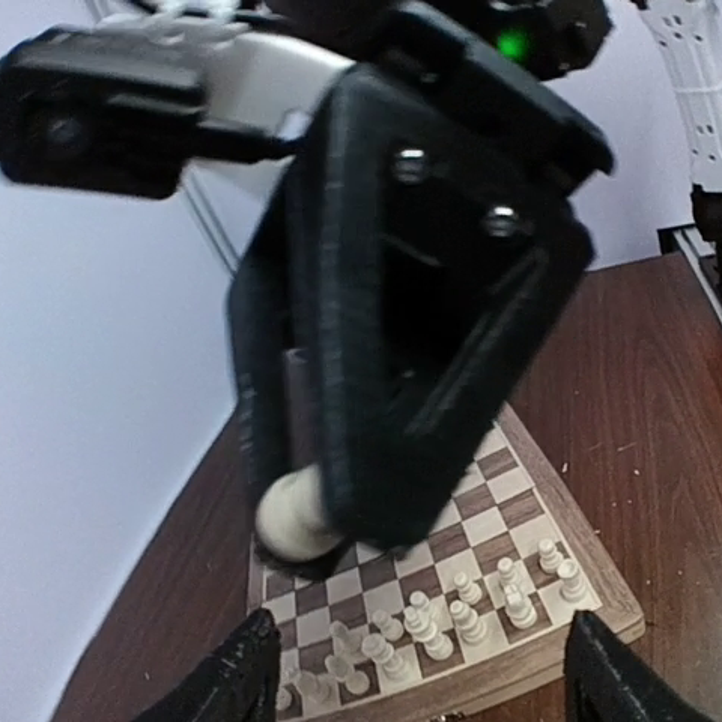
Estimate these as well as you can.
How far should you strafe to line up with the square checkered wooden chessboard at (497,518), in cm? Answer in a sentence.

Seen from the wrist camera, the square checkered wooden chessboard at (497,518) is offset from the fingertips by 5.7 centimeters to the right.

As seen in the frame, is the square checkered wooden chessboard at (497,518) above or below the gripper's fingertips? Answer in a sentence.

The square checkered wooden chessboard at (497,518) appears above the gripper's fingertips in the frame.

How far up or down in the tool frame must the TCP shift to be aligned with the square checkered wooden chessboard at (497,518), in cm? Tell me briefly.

Go 16.9 centimeters down.

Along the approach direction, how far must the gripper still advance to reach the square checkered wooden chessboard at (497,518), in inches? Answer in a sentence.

The gripper's remaining advance to be level with the square checkered wooden chessboard at (497,518) is 9.3 inches.

